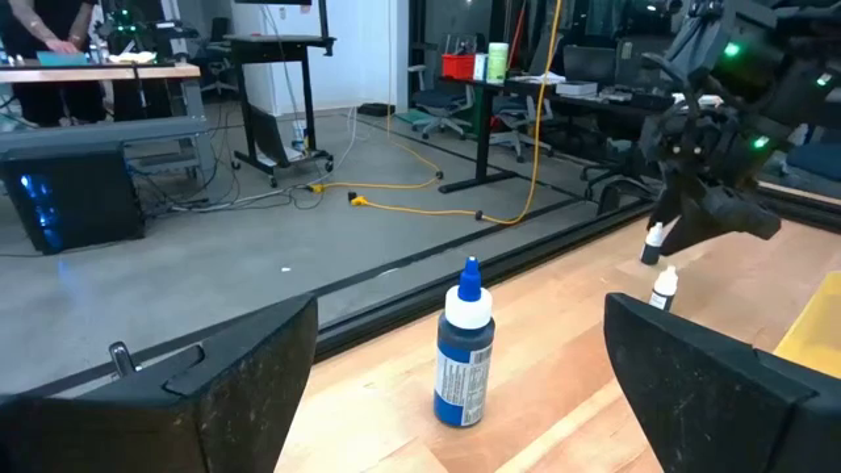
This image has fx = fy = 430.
In the photo, the blue-capped bottle at [465, 322] is found to the right of the gripper.
Counting only the direction the gripper points, the blue-capped bottle at [465, 322] is ahead of the jaw tips by 5 inches.
To line up on the blue-capped bottle at [465, 322], the camera view shows the gripper should go down.
